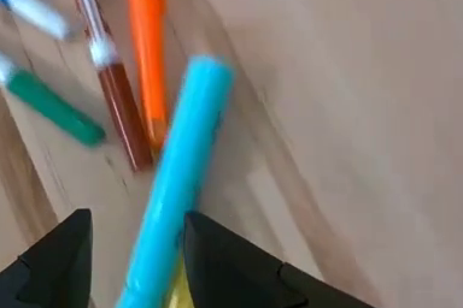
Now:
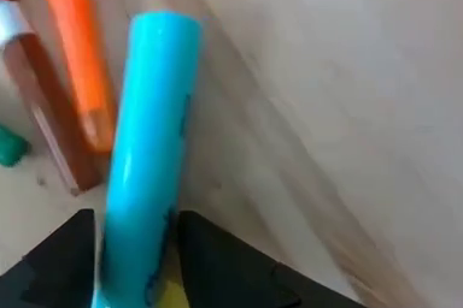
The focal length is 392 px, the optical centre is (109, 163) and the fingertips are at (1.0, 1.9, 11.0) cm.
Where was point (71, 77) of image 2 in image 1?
[143, 95]
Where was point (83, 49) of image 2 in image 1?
[154, 77]
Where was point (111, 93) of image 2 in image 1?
[168, 109]
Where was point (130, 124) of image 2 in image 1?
[177, 135]
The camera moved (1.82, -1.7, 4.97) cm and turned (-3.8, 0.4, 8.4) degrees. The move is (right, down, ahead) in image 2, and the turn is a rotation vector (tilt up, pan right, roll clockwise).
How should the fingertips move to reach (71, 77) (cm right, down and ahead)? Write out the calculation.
In image 1: (143, 95)
Lens distortion: small
With the camera's turn undone = (143, 95) rotated by (3.8, -0.4, -8.4) degrees = (128, 64)
Shift in x = 128 − 71 = 57 px
Pixels from centre = 128 − 109 = 19 px
Depth = (focal length × move right − pixels from centre × move ahead) / shift = (392 × 1.82 − 19 × 4.97) / 57 = (713.44 − 94.43) / 57 = 619.01 / 57 = 10.9 cm
Right of the camera = (x − centre x) × depth / focal length = (71 − 109) × 10.9 / 392 = -1.1 cm
Down from the camera = (y − centre y) × depth / focal length = (77 − 163) × 10.9 / 392 = -2.4 cm
From the fingertips = (right, down, depth) − fingertips = (-1.1, -2.4, 10.9) − (1.0, 1.9, 11.0) = (-2.1, -4.3, -0.1) cm
Between the fingers? no
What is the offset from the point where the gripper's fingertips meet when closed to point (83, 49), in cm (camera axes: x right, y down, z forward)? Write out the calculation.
In image 1: (154, 77)
Lens distortion: small
With the camera's turn undone = (154, 77) rotated by (3.8, -0.4, -8.4) degrees = (137, 44)
Shift in x = 137 − 83 = 54 px
Pixels from centre = 137 − 109 = 28 px
Depth = (focal length × move right − pixels from centre × move ahead) / shift = (392 × 1.82 − 28 × 4.97) / 54 = (713.44 − 139.16) / 54 = 574.28 / 54 = 10.6 cm
Right of the camera = (x − centre x) × depth / focal length = (83 − 109) × 10.6 / 392 = -0.7 cm
Down from the camera = (y − centre y) × depth / focal length = (49 − 163) × 10.6 / 392 = -3.1 cm
From the fingertips = (right, down, depth) − fingertips = (-0.7, -3.1, 10.6) − (1.0, 1.9, 11.0) = (-1.7, -5.0, -0.4) cm
Between the fingers? no
